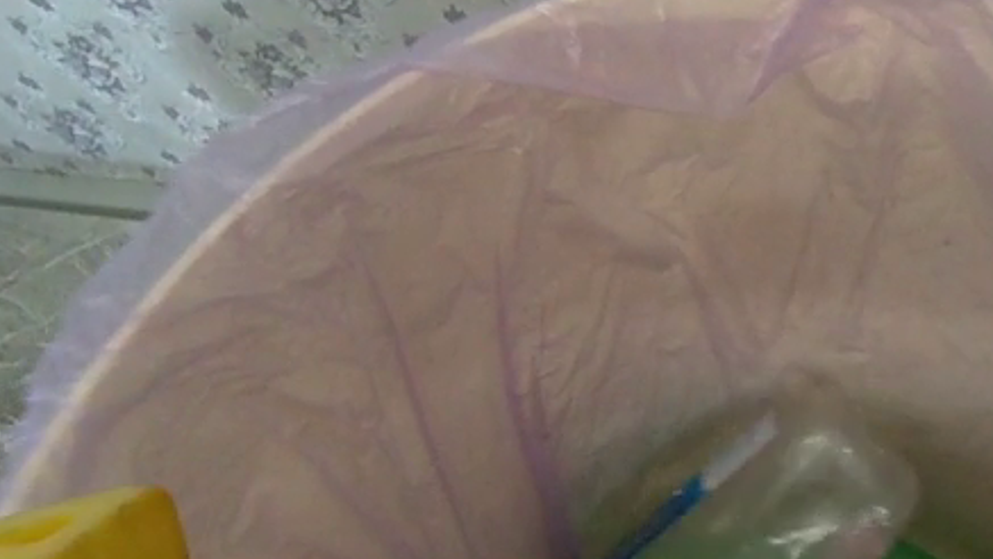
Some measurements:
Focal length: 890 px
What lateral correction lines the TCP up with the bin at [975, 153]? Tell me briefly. It comes to 3.2 in right.
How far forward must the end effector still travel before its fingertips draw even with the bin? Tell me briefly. 4.5 in forward.
